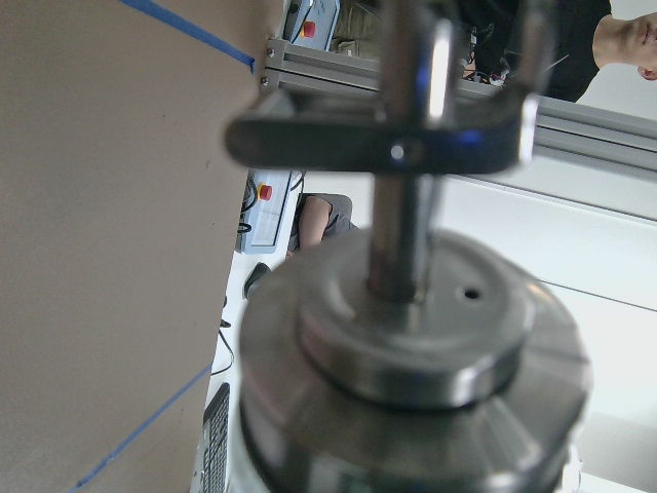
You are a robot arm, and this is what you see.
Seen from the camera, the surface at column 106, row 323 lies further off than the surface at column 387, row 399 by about 30 centimetres.
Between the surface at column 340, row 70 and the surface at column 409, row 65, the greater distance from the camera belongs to the surface at column 340, row 70.
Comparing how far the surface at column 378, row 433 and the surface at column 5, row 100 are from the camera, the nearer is the surface at column 378, row 433.
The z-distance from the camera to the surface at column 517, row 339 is 10 centimetres.
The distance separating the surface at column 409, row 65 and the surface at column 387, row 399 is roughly 7 centimetres.
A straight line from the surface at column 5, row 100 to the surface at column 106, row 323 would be 20 centimetres long.
